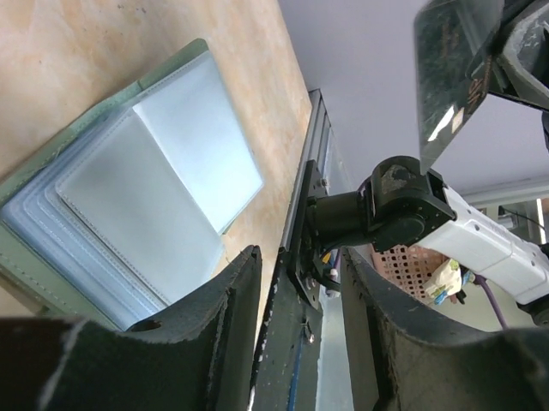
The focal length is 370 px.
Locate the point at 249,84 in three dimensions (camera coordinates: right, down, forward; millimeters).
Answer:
(-23, -114, 351)

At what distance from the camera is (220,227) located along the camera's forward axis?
226 millimetres

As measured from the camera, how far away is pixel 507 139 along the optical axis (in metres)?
0.641

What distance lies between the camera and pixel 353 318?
0.103m

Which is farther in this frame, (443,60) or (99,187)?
(99,187)

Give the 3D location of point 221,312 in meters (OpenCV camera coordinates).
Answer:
(-0.011, 0.024, 0.082)

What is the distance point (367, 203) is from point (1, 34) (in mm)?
332

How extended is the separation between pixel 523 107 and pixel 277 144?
18.96 inches

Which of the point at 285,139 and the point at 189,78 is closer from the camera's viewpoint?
the point at 189,78

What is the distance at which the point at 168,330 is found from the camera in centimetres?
6.7

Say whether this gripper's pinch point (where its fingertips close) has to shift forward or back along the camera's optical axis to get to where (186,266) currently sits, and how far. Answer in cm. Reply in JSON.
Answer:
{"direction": "forward", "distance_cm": 4.1}

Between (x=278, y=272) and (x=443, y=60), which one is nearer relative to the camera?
(x=443, y=60)

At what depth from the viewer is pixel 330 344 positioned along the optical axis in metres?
0.430

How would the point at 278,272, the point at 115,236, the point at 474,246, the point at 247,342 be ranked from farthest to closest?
the point at 474,246 → the point at 278,272 → the point at 115,236 → the point at 247,342

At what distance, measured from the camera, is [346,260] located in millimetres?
124

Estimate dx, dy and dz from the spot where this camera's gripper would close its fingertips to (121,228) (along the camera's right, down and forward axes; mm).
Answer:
(-73, -10, 8)

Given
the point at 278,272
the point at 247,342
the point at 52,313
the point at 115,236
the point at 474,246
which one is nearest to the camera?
the point at 247,342

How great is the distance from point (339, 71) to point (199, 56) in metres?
0.483

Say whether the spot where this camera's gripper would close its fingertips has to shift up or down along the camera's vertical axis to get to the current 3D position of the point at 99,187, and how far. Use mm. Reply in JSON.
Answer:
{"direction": "up", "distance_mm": 26}

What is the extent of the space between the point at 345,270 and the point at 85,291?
0.094 m

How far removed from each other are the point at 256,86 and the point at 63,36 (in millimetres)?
227

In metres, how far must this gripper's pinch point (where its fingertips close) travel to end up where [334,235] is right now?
0.261

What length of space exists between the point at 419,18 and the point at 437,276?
764mm

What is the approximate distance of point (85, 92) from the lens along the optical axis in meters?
0.165

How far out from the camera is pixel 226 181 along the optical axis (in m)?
0.225

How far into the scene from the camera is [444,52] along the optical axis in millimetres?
118

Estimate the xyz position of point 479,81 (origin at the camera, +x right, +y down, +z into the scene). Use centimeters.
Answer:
(9.0, -5.4, 15.5)
